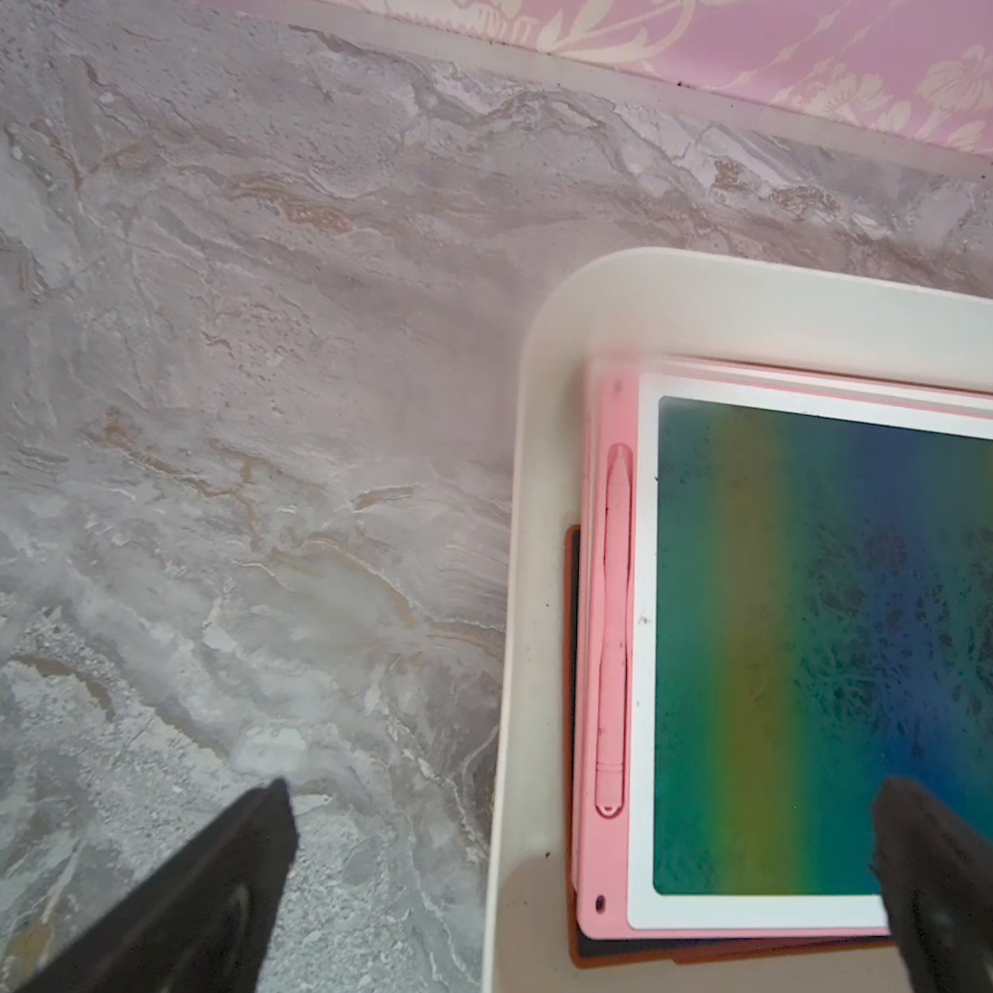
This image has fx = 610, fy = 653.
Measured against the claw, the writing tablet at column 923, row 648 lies right.
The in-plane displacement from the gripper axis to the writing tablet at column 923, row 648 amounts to 14.4 centimeters to the right and 9.2 centimeters down.
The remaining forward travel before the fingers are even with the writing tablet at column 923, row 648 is 13.4 centimeters.
